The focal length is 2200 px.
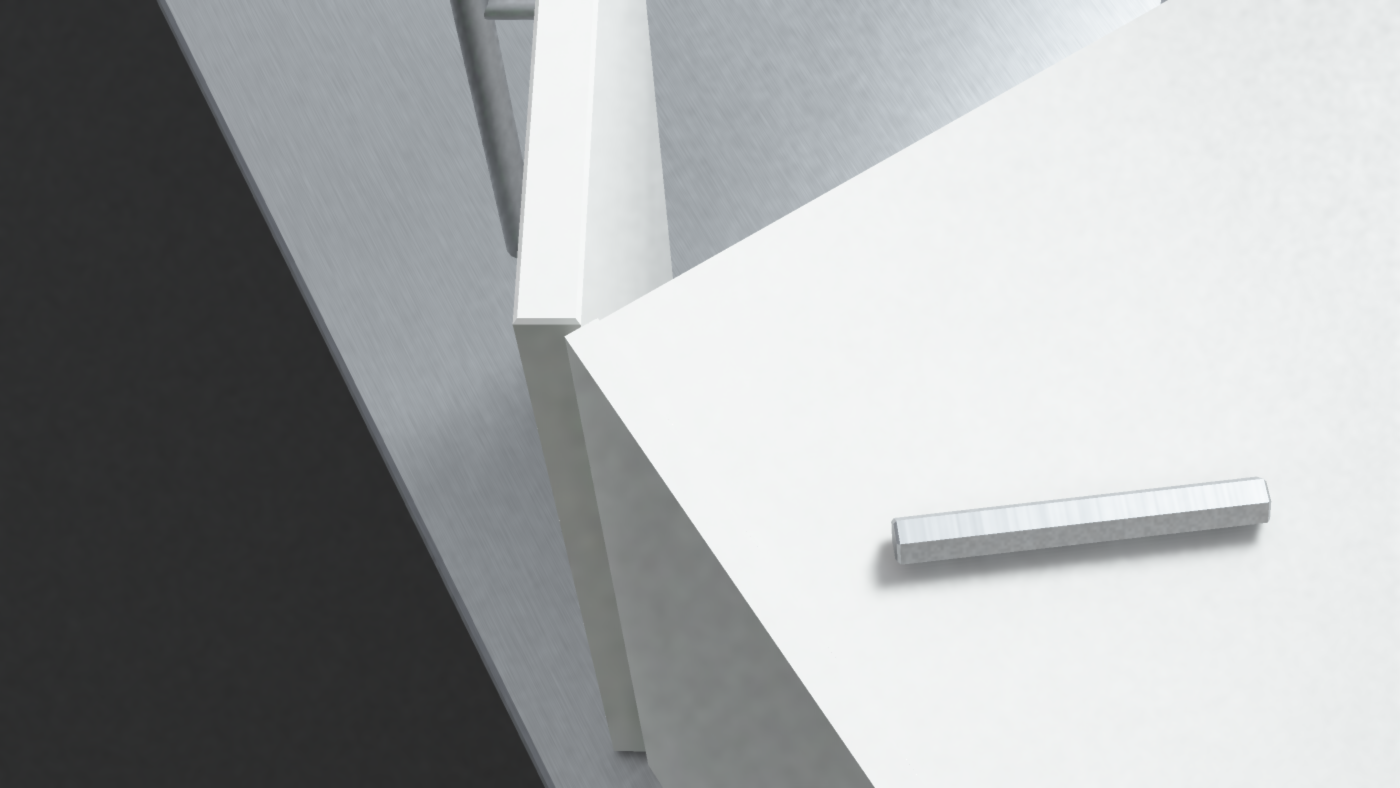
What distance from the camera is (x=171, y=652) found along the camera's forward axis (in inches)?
54.94

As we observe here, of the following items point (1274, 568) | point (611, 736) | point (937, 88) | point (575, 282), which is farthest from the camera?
point (937, 88)

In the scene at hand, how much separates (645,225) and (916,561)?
243 mm

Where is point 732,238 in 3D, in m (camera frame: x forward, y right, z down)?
(0.793, 0.012, -0.056)

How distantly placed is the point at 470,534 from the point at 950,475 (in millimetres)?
342

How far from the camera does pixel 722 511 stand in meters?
0.43

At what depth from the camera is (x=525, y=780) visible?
53.11 inches

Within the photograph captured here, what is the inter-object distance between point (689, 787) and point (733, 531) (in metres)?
0.23

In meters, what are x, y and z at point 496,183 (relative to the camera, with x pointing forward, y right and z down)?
(0.665, -0.062, -0.064)

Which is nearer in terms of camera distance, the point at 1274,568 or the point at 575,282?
the point at 1274,568

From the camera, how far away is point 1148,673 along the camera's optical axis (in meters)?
0.41

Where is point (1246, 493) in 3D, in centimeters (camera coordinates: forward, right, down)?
(41.6, 10.4, 1.9)

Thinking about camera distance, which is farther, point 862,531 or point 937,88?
point 937,88

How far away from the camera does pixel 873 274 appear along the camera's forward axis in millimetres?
450

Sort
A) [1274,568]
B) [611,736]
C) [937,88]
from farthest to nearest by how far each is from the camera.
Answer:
[937,88], [611,736], [1274,568]

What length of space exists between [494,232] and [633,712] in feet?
0.69

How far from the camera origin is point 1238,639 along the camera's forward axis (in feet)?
1.35

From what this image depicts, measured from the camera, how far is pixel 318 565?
1.42 metres

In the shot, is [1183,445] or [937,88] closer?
[1183,445]

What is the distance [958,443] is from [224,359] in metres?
1.12

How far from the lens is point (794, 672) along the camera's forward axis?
1.355ft

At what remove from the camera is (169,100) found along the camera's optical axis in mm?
1587

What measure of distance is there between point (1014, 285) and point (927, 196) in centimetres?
2.7
